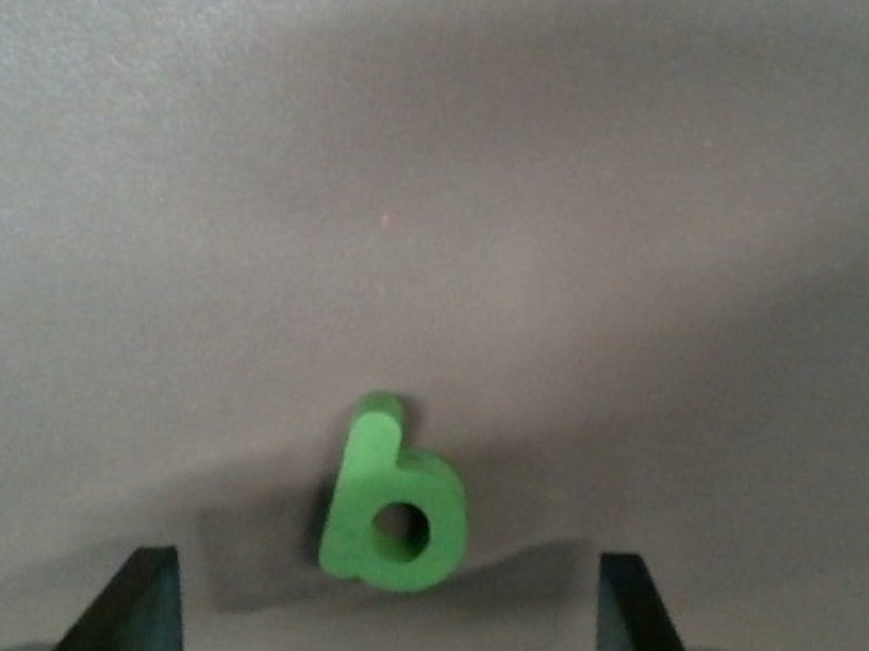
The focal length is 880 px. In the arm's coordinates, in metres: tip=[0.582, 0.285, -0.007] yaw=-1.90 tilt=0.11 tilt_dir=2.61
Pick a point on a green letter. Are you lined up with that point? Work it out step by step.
Green letter: at (392, 501)
Going straight down, the gripper lands at: (395, 585)
Offset right in the picture: about 0.001 m
Offset up in the picture: about 0.022 m
Picture right, in the arm's axes = (cos(yaw), sin(yaw)) = (cos(-1.90), sin(-1.90)) = (-0.323, -0.946)
Picture up, in the arm's axes = (-sin(yaw), cos(yaw)) = (0.946, -0.323)
Move = offset right * picture right + offset up * picture up = 0.001 * (-0.323, -0.946) + 0.022 * (0.946, -0.323) = (0.020, -0.008) m
Target = tip + move = (0.582, 0.285) + (0.020, -0.008) = (0.602, 0.277) m
Length of the move = sqrt(0.020^2 + (-0.008)^2) = 0.022 m
Lined up (within 0.02 m)? 0.022 >= 0.02, so no
